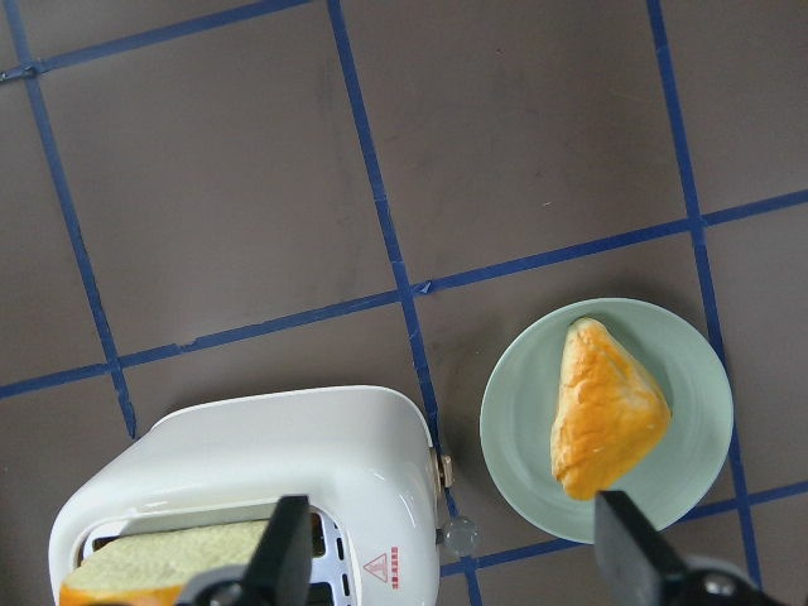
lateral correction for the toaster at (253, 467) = left
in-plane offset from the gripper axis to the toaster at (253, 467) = left by 10 cm; down by 5 cm
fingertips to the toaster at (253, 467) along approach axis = 16 cm
